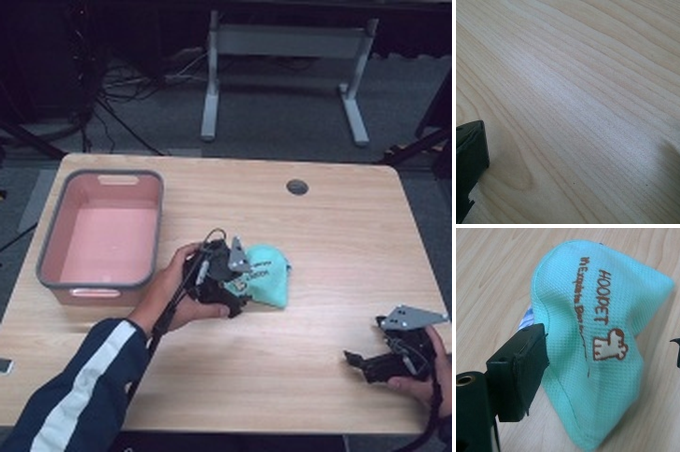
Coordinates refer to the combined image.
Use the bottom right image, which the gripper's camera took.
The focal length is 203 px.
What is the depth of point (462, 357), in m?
0.22
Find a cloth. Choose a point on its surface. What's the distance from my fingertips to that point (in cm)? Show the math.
Where the fingertips would meet: at (616, 343), depth ~ 11.2 cm
Cloth: at (597, 344), depth ~ 14.0 cm
Forward = object depth - fingertip depth = 14.0 - 11.2 = 2.8 cm
Right of the fingertips ~ -1.1 cm
Down from the fingertips ~ 0.1 cm
Straight-line distance = sqrt(forward**2 + right**2 + down**2) = sqrt(2.8**2 + (-1.1)**2 + 0.1**2) = 3.0 cm
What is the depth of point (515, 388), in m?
0.07
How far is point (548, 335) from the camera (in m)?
0.17
